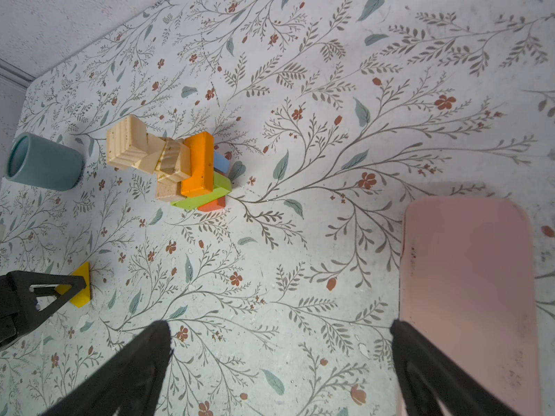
Input: Depth to the spot at [87, 155], please. Report lengths in cm. Format: JSON
Output: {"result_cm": 42.9}
Input: the spot at [413, 262] vs the spot at [265, 323], which is further away
Format: JSON
Output: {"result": "spot at [265, 323]"}
Input: Please tell me the depth of the spot at [541, 297] as seen from the camera. Report lengths in cm. Format: JSON
Output: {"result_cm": 15.3}
Input: Report the depth value at the spot at [268, 127]. Report lengths in cm. Format: JSON
Output: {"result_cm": 27.3}
Input: What's the depth to the spot at [242, 364] in cm? Format: JSON
Output: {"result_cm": 23.1}
Input: I'm wondering how far the spot at [242, 364] is from the spot at [265, 323]. Report lengths in cm. Format: JSON
Output: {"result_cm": 4.5}
